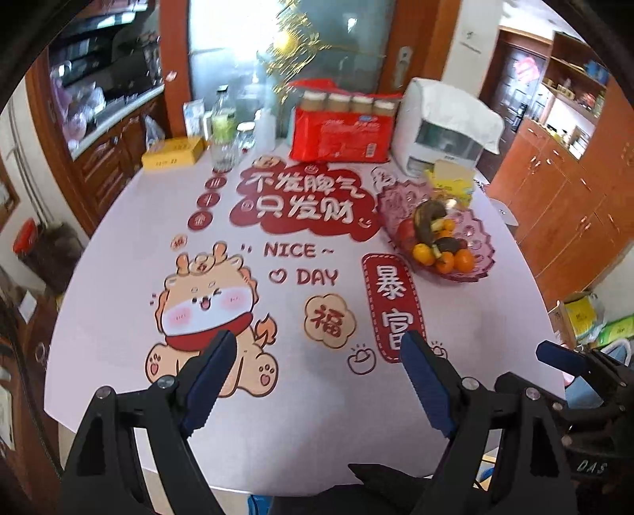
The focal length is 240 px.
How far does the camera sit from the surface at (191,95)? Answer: Approximately 0.558m
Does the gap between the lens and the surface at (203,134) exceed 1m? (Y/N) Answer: N
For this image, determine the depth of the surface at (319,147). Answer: Approximately 0.585m
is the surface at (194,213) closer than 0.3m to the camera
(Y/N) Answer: N
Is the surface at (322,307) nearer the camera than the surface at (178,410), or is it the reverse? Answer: The surface at (178,410)
